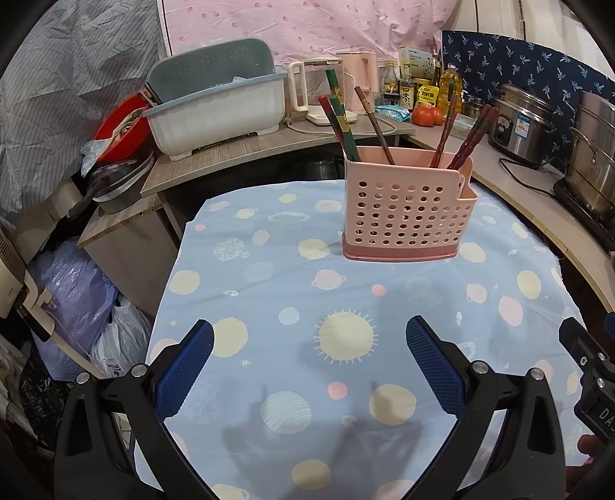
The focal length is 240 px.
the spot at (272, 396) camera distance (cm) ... 20.5
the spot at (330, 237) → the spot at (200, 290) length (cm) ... 21.2
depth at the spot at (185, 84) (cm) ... 56.9
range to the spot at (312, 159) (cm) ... 74.5
